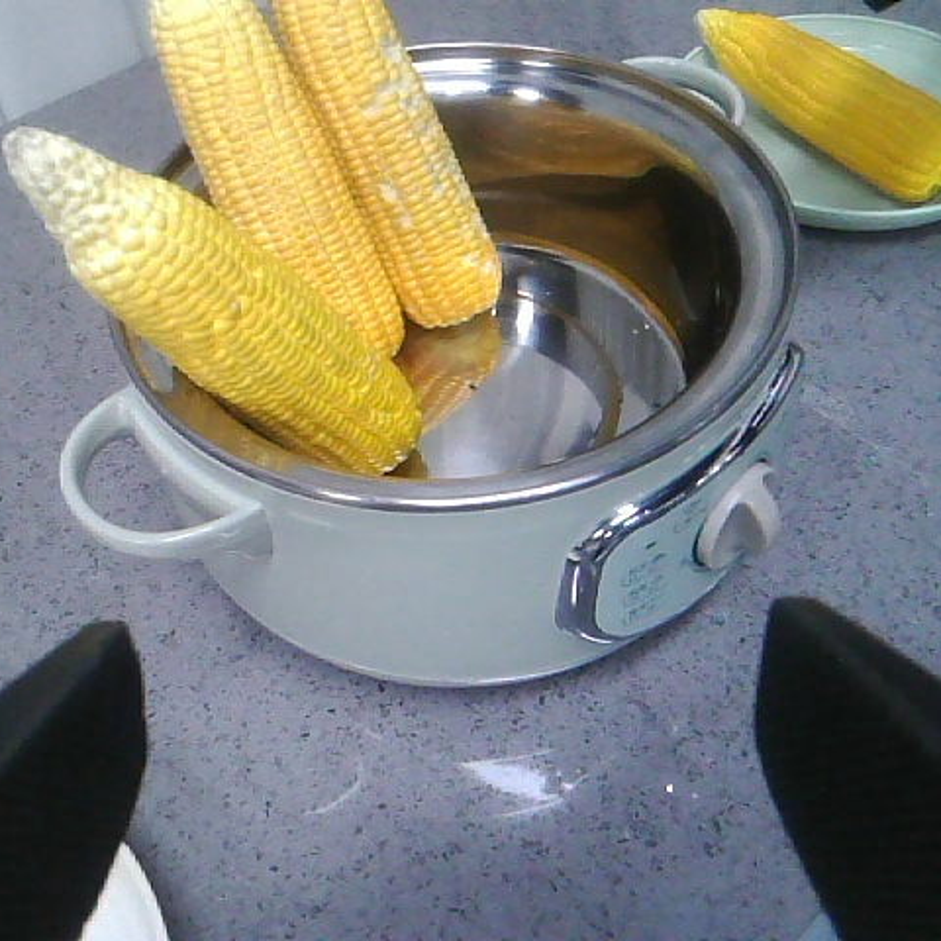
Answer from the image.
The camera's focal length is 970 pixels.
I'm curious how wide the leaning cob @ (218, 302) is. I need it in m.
Around 0.04 metres across.
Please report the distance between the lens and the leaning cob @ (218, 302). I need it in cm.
28 centimetres, roughly.
